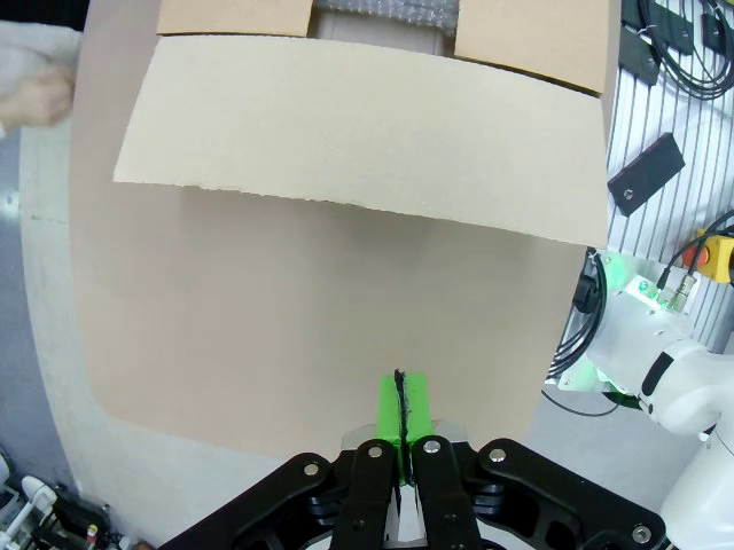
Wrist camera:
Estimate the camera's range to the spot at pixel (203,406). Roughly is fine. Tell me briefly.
The depth of the spot at pixel (203,406) is 49 cm.
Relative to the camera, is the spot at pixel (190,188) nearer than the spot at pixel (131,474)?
Yes
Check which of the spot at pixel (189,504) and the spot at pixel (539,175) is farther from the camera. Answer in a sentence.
When the spot at pixel (189,504) and the spot at pixel (539,175) are compared by camera distance, the farther is the spot at pixel (189,504).
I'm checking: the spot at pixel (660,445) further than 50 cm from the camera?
Yes
